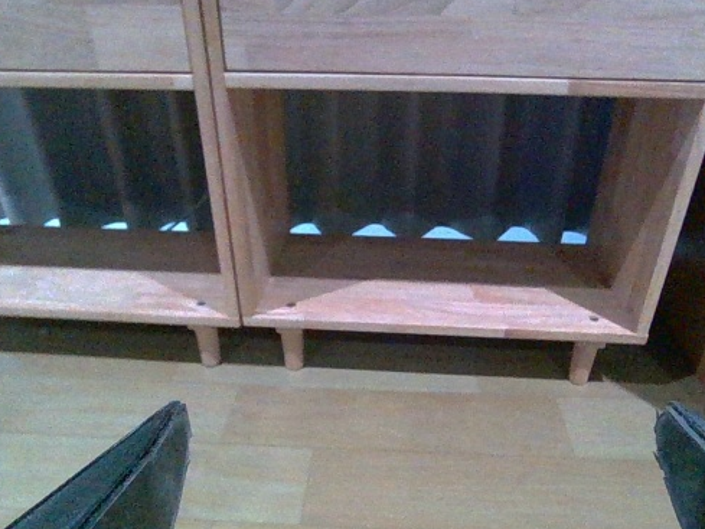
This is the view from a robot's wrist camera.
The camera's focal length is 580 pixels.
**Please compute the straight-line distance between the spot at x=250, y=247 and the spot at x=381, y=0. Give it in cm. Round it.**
40 centimetres

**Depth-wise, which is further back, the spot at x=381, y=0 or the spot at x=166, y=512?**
The spot at x=381, y=0

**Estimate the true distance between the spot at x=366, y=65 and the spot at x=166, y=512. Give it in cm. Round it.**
64 centimetres

